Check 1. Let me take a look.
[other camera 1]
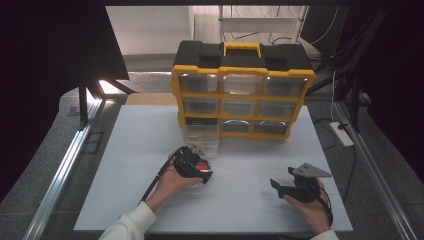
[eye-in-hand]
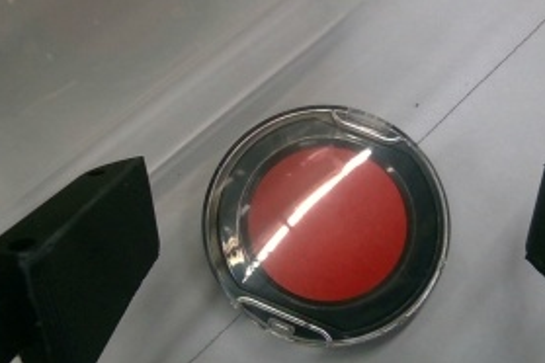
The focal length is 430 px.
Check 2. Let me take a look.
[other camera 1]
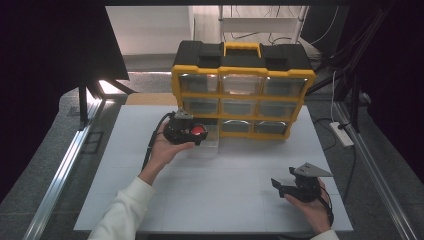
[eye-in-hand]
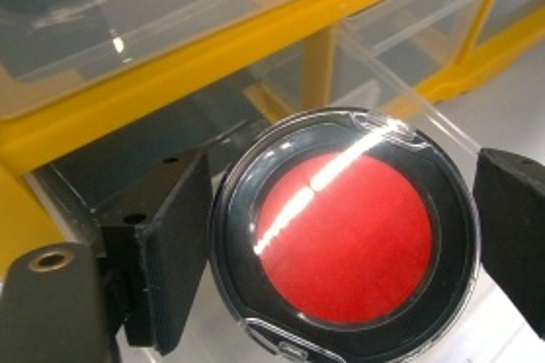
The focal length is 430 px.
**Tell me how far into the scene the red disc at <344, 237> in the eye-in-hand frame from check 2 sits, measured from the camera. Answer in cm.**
Estimated at 8.9 centimetres.

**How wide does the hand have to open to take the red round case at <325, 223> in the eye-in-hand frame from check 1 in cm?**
I'd estimate 6.2 centimetres.

